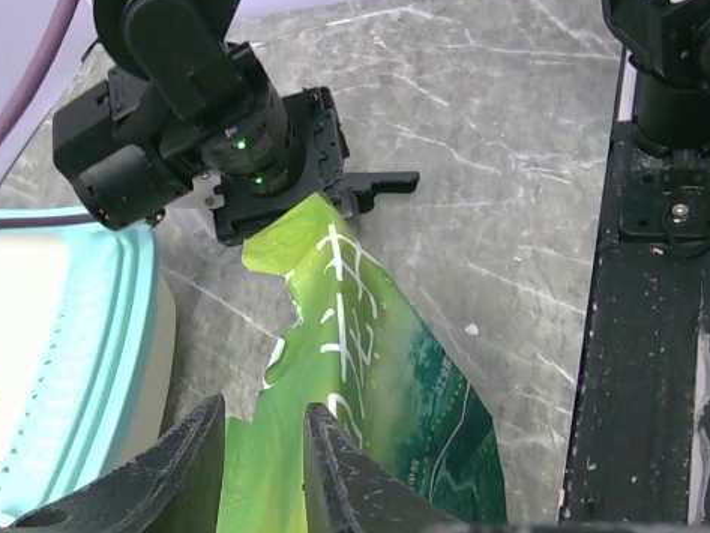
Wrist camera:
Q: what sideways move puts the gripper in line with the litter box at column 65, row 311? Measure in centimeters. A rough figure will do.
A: Close to 16 cm to the left.
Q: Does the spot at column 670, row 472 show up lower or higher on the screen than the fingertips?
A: In the photo, the spot at column 670, row 472 appears lower than the fingertips.
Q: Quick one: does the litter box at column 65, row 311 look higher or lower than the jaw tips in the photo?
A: In the photo, the litter box at column 65, row 311 appears higher than the jaw tips.
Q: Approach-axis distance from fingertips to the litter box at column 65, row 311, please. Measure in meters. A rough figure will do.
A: 0.22 m from the fingertips.
